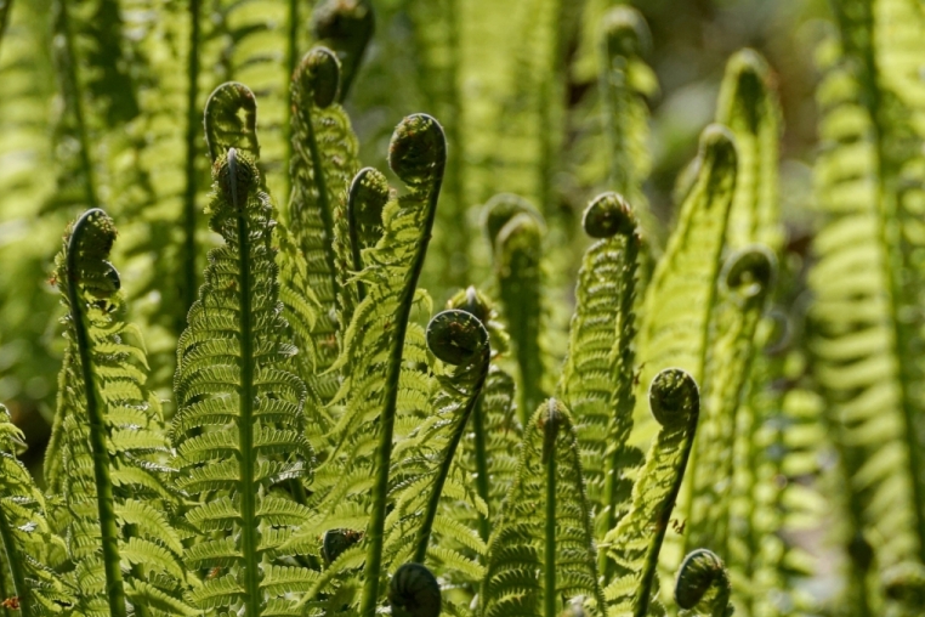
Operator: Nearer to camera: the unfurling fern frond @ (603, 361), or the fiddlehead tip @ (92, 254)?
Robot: the fiddlehead tip
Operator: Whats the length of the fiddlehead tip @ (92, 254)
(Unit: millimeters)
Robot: 39 mm
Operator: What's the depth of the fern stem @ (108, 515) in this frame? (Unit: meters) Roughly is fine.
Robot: 0.86 m
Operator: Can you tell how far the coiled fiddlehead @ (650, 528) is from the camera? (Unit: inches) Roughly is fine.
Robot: 36 in
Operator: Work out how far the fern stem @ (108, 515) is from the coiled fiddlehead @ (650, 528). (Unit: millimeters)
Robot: 258 mm
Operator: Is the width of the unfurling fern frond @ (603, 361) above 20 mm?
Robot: yes
